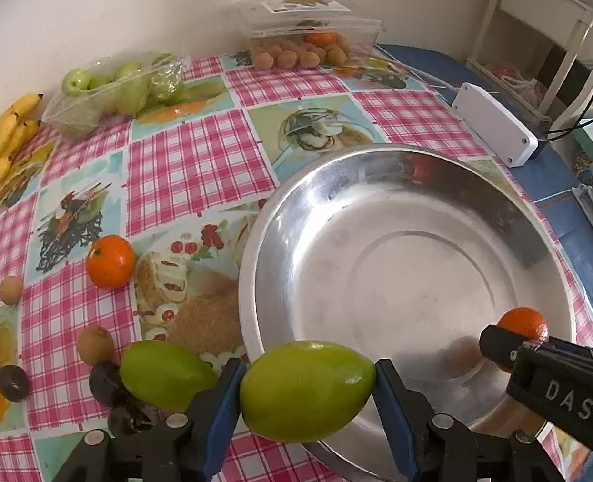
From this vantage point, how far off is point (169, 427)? 6.1 cm.
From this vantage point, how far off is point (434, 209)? 22.1 cm.
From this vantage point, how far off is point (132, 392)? 12.3 cm.
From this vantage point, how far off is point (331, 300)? 17.9 cm.
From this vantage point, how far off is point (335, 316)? 17.4 cm.
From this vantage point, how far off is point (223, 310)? 17.6 cm.
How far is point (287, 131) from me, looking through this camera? 26.9 cm.
